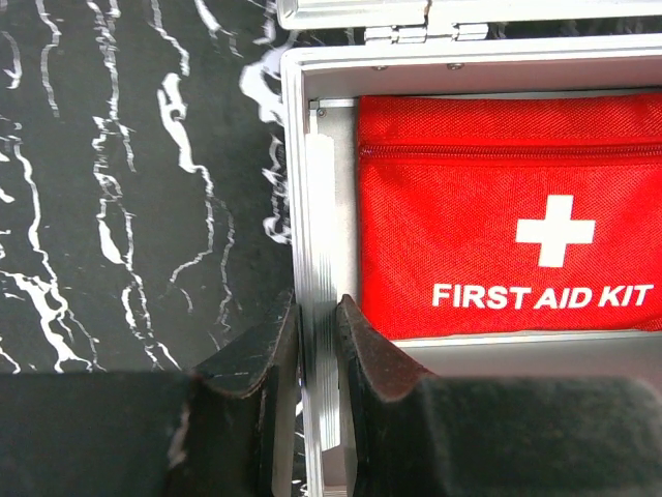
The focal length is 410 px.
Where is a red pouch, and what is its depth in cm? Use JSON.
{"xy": [511, 212], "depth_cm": 20.2}
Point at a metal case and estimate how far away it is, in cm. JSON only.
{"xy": [426, 47], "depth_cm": 11.1}
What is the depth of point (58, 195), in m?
0.232
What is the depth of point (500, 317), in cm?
22.1
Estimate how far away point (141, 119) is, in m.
0.221
